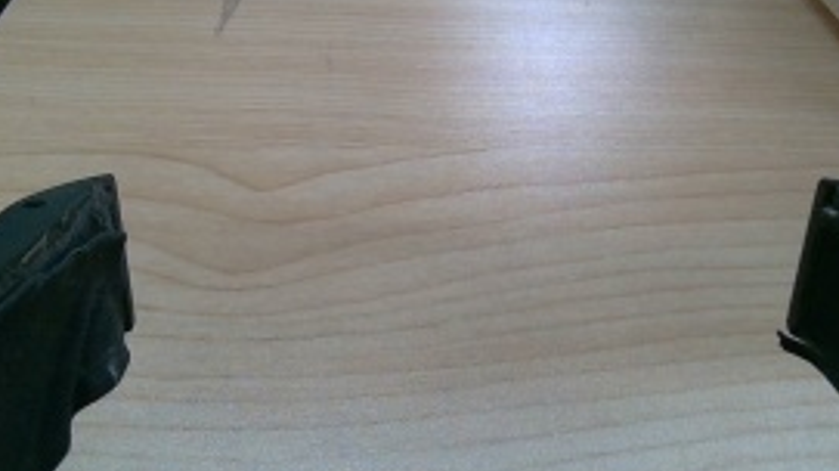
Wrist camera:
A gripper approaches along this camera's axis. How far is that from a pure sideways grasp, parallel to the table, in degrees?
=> about 50 deg
